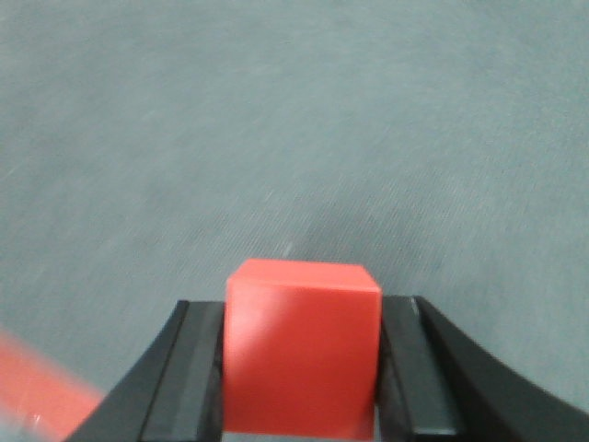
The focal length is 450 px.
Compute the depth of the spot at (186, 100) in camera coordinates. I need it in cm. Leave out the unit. 35.8
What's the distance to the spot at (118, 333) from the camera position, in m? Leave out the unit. 0.284
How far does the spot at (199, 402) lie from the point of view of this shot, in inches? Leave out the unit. 3.0
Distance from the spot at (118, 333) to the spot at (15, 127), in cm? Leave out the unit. 17.9
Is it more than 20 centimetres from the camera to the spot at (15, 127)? yes
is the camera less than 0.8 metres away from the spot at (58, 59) yes
